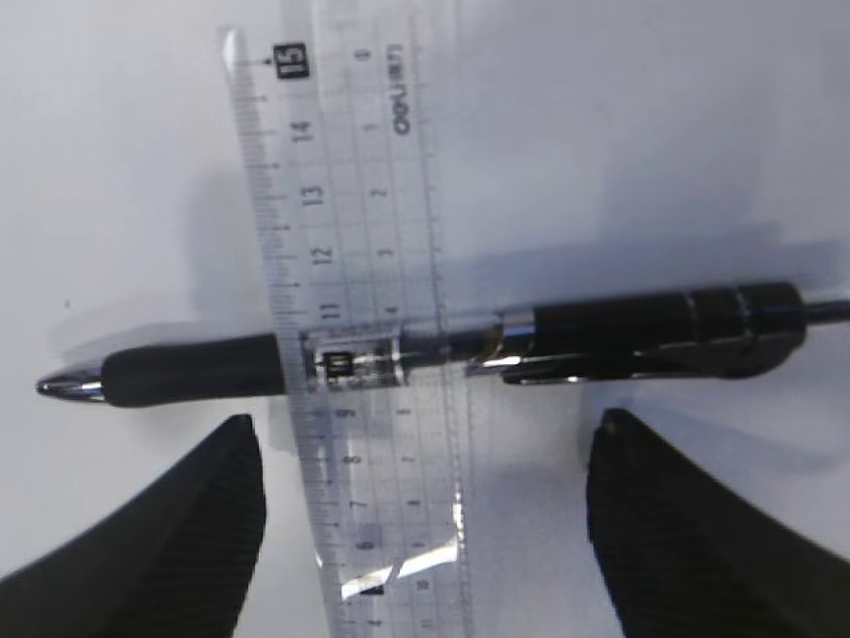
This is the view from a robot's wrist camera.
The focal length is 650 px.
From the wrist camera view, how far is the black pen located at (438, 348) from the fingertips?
0.7in
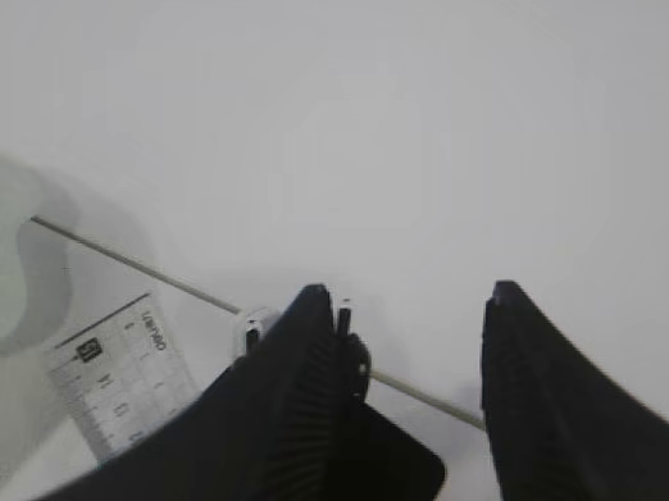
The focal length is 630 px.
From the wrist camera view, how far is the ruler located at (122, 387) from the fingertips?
3.7in
